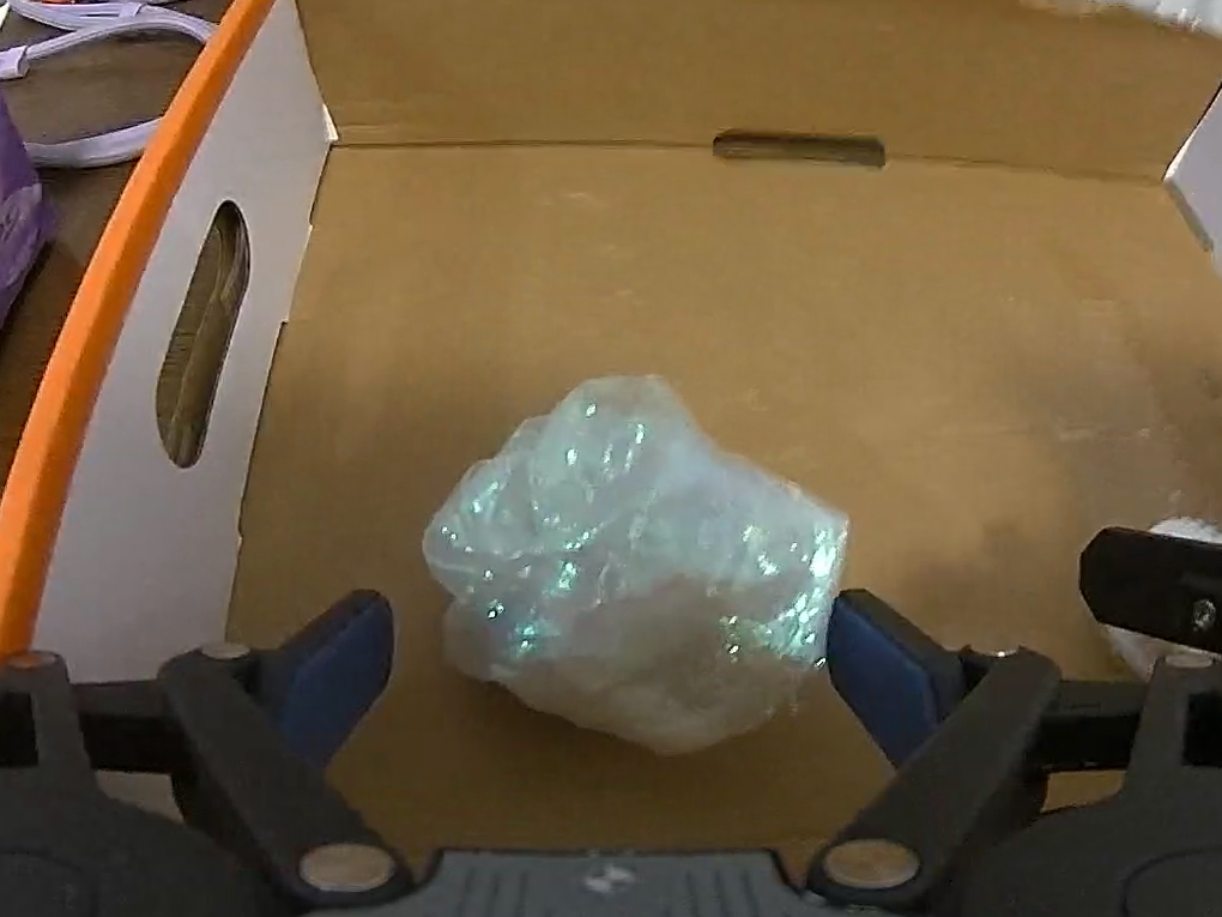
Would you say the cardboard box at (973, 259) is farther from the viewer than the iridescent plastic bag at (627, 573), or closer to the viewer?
farther
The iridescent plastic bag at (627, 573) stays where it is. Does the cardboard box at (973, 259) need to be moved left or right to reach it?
left
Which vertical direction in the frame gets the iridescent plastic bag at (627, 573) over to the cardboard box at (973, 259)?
up
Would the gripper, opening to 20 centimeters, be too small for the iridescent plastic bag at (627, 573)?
no
